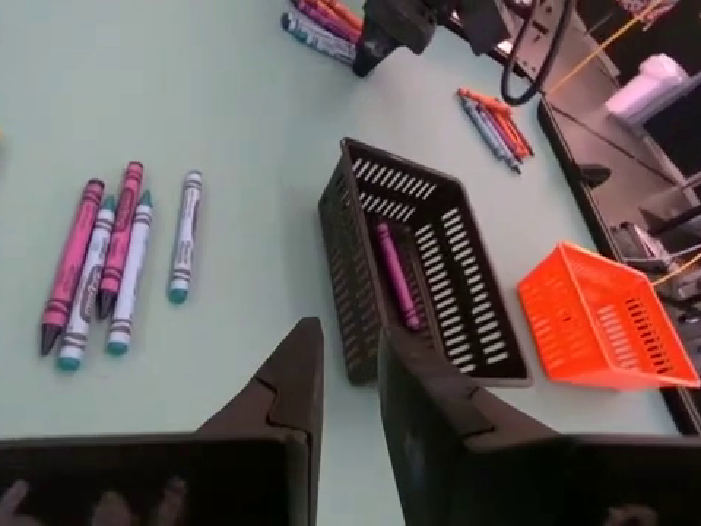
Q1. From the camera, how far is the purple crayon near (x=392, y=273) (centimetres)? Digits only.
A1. 33.2

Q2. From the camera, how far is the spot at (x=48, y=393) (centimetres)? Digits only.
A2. 17.3

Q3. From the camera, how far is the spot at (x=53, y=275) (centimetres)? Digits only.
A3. 19.7

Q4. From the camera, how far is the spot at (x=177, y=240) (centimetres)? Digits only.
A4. 24.3

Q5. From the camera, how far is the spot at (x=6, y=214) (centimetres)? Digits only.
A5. 19.7

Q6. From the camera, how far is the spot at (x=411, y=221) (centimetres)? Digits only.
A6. 36.7

